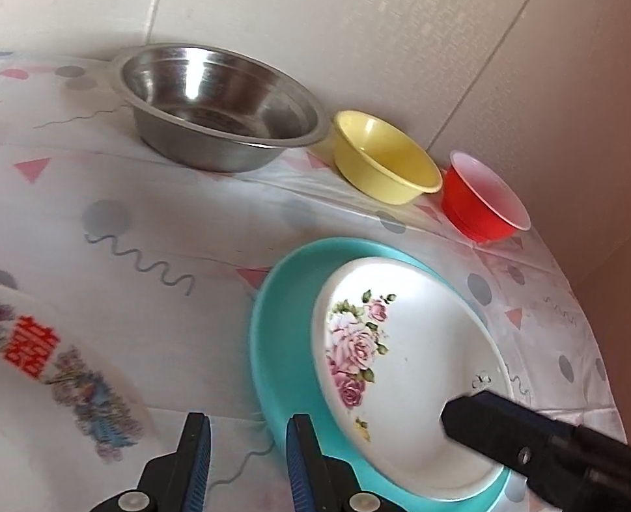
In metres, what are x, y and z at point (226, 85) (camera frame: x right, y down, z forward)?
(-0.074, -0.159, 0.339)

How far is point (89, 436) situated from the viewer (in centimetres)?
11.4

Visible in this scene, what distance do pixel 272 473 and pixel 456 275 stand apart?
0.247 metres

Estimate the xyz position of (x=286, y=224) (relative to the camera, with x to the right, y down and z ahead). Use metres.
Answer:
(-0.020, -0.022, 0.281)

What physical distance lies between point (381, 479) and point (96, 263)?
0.185 metres

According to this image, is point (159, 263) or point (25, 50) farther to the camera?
point (25, 50)

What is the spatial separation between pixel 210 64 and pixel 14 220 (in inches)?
8.84

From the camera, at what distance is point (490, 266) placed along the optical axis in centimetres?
39.2

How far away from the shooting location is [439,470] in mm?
191

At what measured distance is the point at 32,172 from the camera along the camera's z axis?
0.696 feet

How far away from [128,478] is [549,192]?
2.556 ft

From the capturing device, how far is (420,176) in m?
0.387

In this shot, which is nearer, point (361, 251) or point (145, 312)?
point (145, 312)

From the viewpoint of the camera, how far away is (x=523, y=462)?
0.368 ft

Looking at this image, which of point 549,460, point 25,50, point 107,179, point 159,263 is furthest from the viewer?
point 25,50

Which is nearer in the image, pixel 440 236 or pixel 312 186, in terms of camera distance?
pixel 312 186

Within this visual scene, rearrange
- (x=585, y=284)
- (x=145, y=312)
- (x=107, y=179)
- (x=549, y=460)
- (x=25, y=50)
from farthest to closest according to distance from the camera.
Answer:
(x=585, y=284) > (x=25, y=50) > (x=107, y=179) > (x=145, y=312) > (x=549, y=460)

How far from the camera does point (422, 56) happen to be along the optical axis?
440 millimetres

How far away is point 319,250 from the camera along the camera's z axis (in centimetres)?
26.3

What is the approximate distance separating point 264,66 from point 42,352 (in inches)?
12.45

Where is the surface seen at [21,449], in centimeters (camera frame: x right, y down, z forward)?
(-11.3, 7.3, 11.0)

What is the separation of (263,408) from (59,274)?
12.6 cm

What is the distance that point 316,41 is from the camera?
1.328 ft
